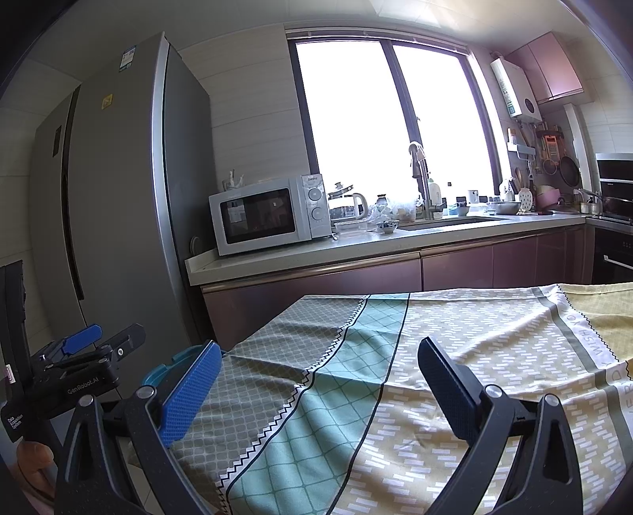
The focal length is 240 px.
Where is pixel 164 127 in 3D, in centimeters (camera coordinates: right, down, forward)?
(-52.1, -49.7, 58.9)

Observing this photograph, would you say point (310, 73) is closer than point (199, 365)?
No

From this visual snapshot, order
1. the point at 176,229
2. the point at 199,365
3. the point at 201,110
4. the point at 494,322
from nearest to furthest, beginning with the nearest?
the point at 199,365
the point at 494,322
the point at 176,229
the point at 201,110

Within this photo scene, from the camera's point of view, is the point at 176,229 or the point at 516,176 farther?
the point at 516,176

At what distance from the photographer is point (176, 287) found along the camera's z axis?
2.122ft

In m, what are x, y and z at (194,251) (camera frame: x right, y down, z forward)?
(-0.443, -0.083, 0.788)

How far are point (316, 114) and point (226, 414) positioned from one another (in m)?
1.521

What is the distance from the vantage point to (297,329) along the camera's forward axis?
0.414 meters

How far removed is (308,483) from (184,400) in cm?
14.4

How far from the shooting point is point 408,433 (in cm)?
17.3

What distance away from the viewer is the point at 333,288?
750 mm

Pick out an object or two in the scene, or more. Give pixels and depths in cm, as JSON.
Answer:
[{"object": "patterned cloth", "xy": [455, 349], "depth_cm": 27.8}]

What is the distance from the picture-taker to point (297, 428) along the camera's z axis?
0.204m

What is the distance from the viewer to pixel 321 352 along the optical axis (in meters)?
0.342

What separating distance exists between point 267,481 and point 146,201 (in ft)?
2.399

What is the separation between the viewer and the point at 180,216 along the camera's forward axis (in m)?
0.721

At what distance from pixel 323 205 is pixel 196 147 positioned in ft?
2.107

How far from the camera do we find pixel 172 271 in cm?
63.8
